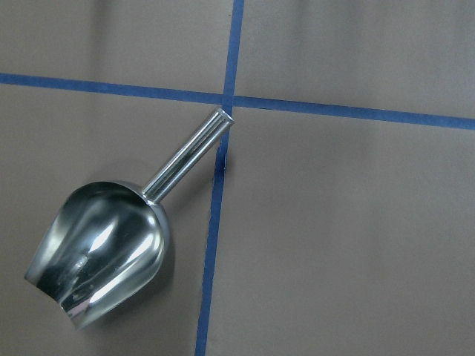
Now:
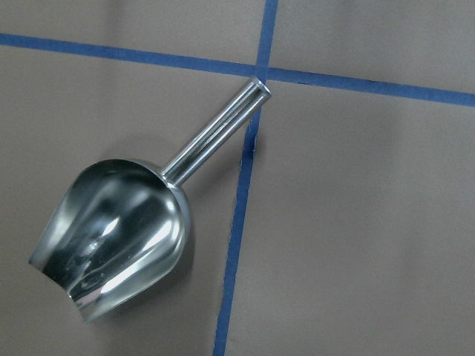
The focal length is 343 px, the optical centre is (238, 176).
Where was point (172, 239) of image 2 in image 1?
[154, 251]
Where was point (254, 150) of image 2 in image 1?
[224, 168]
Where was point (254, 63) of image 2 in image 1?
[222, 92]
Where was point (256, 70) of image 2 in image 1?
[223, 98]
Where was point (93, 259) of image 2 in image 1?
[83, 272]
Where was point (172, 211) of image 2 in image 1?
[153, 225]
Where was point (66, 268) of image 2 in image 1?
[58, 282]
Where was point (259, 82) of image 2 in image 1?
[222, 112]
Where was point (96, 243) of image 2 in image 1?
[85, 258]
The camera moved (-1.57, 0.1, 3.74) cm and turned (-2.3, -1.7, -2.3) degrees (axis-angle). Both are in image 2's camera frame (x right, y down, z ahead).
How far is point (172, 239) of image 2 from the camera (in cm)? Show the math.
Same point in image 1: (154, 251)
Lens distortion: small
Without the rotation = (154, 251) rotated by (2.3, 1.7, 2.3) degrees = (163, 233)
Shift in x = 163 - 172 = -9 px, too small to triangulate
Depth ~ 27.0 cm
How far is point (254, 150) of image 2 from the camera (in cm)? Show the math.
Same point in image 1: (224, 168)
Lens distortion: small
Without the rotation = (224, 168) rotated by (2.3, 1.7, 2.3) degrees = (235, 154)
Shift in x = 235 - 254 = -19 px
Pixels from centre = 235 - 238 = -3 px
Depth = (focal length * move right - pixels from centre * move ahead) / shift = (343 * (-1.57) - (-3) * 3.74) / (-19) = (-538.51 - (-11.22)) / (-19) = -527.29 / (-19) = 27.8 cm
